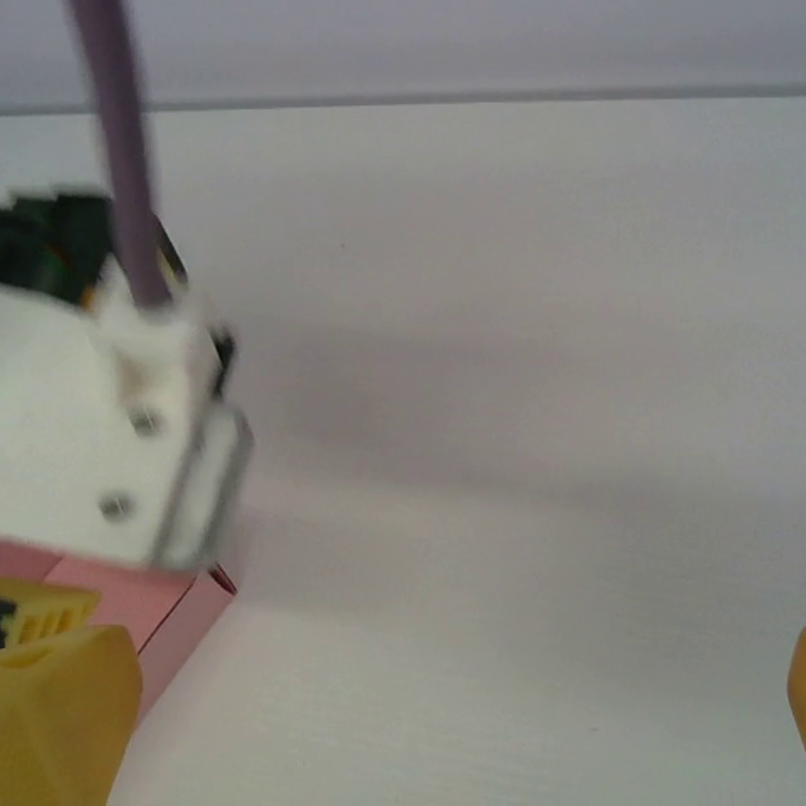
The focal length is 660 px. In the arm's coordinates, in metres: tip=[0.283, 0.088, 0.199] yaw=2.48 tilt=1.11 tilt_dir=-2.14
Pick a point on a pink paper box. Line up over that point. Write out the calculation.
Pink paper box: pixel (168, 612)
Spot straight below the gripper: (566, 799)
Offset right in the image ≈ -0.160 m
Offset up in the image ≈ 0.069 m
Image right, in the arm's axes = (cos(yaw), sin(yaw)) = (cos(2.48), sin(2.48)) = (-0.789, 0.614)
Image up, in the arm's axes = (-sin(yaw), cos(yaw)) = (-0.614, -0.789)
Move = offset right * image right + offset up * image up = -0.160 * (-0.789, 0.614) + 0.069 * (-0.614, -0.789) = (0.084, -0.153) m
Goal = tip + move = (0.283, 0.088) + (0.084, -0.153) = (0.367, -0.065) m
Length of the move = sqrt(0.084^2 + (-0.153)^2) = 0.175 m
Already lined up (within 0.02 m)? 0.175 >= 0.02, so no
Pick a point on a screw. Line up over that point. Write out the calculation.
Screw: pixel (116, 504)
Spot straight below the gripper: (566, 799)
Offset right in the image ≈ -0.085 m
Offset up in the image ≈ 0.043 m
Image right, in the arm's axes = (cos(yaw), sin(yaw)) = (cos(2.48), sin(2.48)) = (-0.789, 0.614)
Image up, in the arm's axes = (-sin(yaw), cos(yaw)) = (-0.614, -0.789)
Move = offset right * image right + offset up * image up = -0.085 * (-0.789, 0.614) + 0.043 * (-0.614, -0.789) = (0.041, -0.086) m
Goal = tip + move = (0.283, 0.088) + (0.041, -0.086) = (0.324, 0.002) m
Length of the move = sqrt(0.041^2 + (-0.086)^2) = 0.095 m
Already lined up (within 0.02 m)? 0.095 >= 0.02, so no
